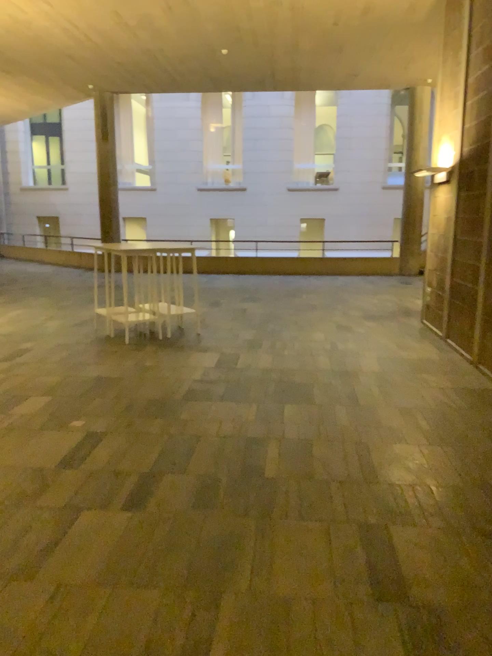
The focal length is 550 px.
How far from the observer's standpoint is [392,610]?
2215 millimetres

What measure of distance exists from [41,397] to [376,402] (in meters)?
2.85

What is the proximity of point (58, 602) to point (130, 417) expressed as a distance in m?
2.06

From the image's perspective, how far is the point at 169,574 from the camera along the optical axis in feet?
7.99

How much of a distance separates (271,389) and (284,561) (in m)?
2.49

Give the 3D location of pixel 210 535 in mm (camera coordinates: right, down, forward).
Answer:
(-173, 1065, 2719)

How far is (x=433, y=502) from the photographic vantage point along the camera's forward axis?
3057mm

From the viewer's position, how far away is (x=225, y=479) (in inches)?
130

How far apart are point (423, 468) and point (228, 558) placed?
4.97 feet

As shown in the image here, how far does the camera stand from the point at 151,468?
3.42 meters

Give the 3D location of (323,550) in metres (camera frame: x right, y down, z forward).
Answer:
(0.37, 1.09, 2.61)

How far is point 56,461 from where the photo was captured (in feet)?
11.5

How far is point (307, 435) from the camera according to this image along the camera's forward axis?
394 cm

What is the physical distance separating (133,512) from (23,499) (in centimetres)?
66

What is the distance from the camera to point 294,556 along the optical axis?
256 cm

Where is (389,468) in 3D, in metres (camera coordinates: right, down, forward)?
(0.91, 0.93, 3.44)

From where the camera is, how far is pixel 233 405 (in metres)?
4.58
